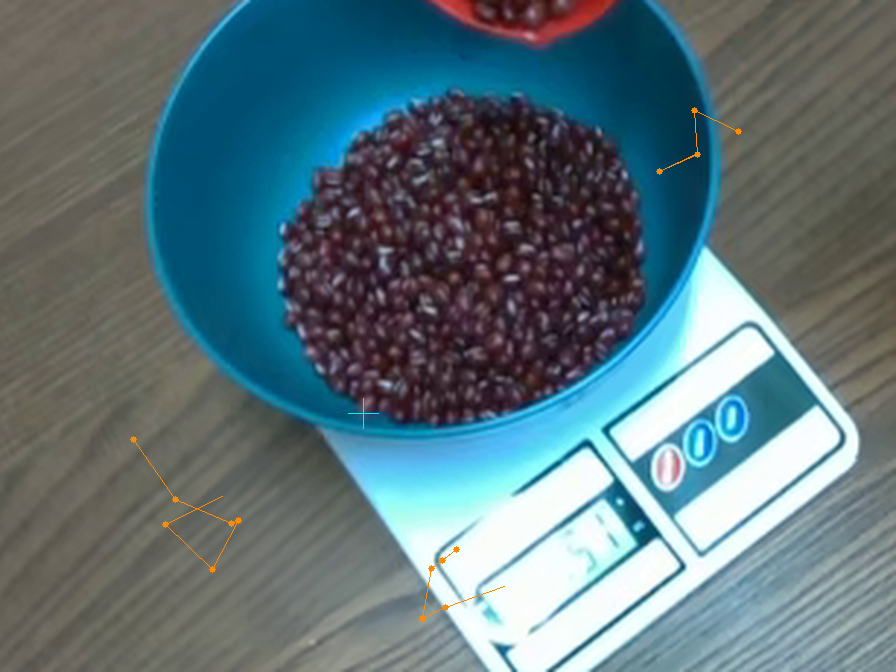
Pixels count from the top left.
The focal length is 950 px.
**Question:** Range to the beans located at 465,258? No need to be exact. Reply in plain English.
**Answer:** 315 millimeters, roughly.

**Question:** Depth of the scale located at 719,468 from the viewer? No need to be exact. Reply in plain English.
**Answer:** Around 332 millimeters.

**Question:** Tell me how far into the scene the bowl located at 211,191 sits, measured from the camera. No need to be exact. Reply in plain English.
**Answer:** Its depth is about 303 millimeters.

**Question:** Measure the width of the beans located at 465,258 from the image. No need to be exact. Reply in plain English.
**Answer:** It's about 126 millimeters across.

